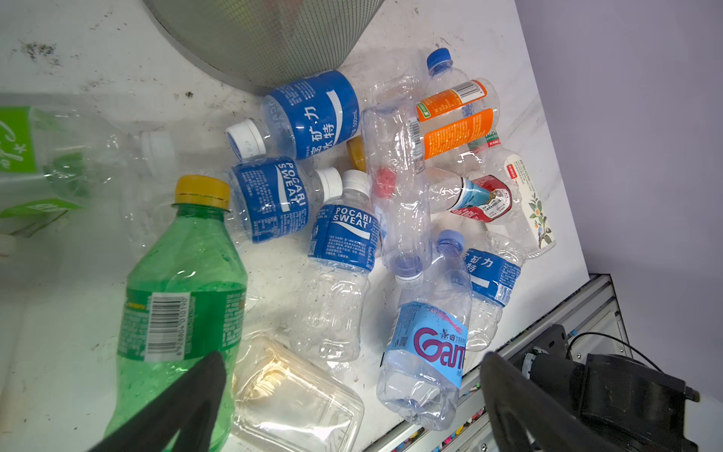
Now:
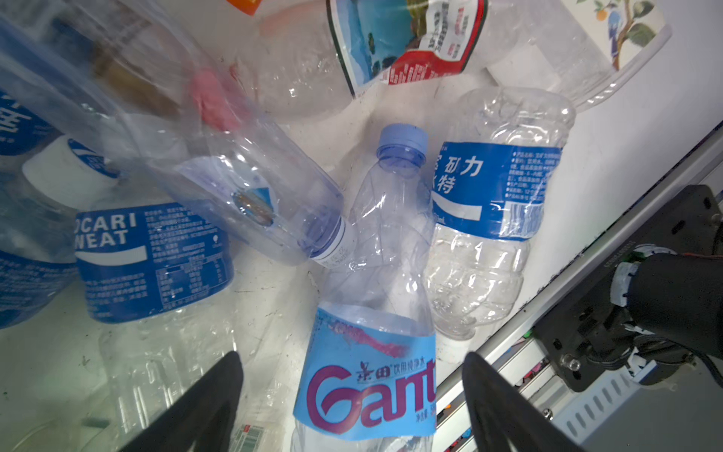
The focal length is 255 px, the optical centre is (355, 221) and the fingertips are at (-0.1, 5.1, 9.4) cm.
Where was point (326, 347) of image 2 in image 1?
[425, 318]
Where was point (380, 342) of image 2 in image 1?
[453, 322]
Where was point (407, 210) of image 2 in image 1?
[458, 269]
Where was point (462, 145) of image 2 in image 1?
[481, 252]
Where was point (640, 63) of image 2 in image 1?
[545, 250]
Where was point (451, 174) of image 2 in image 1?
[474, 263]
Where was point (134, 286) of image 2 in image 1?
[361, 248]
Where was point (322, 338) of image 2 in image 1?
[422, 313]
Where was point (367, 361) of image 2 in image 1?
[446, 329]
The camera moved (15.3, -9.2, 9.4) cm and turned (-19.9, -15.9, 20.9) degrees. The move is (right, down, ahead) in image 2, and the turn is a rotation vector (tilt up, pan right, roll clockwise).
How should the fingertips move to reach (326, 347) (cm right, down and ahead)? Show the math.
In image 1: (425, 318)
Lens distortion: small
Without the rotation = (425, 318) rotated by (19.9, 15.9, -20.9) degrees = (520, 186)
Disparity in x = 520 - 326 = 194 px
Pixels from centre = 520 - 355 = 165 px
Depth = (focal length * move right - pixels from centre * move ahead) / disparity = (255 * 15.3 - 165 * 9.4) / 194 = (3901.5 - 1551) / 194 = 2350.5 / 194 = 12.1 cm
Right of the camera ~ -1.4 cm
Down from the camera ~ 5.6 cm
From the fingertips = (right, down, depth) - fingertips = (-1.4, 5.6, 12.1) - (-0.1, 5.1, 9.4) = (-1.3, 0.5, 2.7) cm
Between the fingers? no
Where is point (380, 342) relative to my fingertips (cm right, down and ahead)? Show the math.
In image 1: (453, 322)
Lens distortion: small
Without the rotation = (453, 322) rotated by (19.9, 15.9, -20.9) degrees = (556, 179)
Disparity in x = 556 - 380 = 176 px
Pixels from centre = 556 - 355 = 201 px
Depth = (focal length * move right - pixels from centre * move ahead) / disparity = (255 * 15.3 - 201 * 9.4) / 176 = (3901.5 - 1889.4) / 176 = 2012.1 / 176 = 11.4 cm
Right of the camera ~ 1.1 cm
Down from the camera ~ 5.1 cm
From the fingertips = (right, down, depth) - fingertips = (1.1, 5.1, 11.4) - (-0.1, 5.1, 9.4) = (1.2, 0.0, 2.0) cm
Between the fingers? no
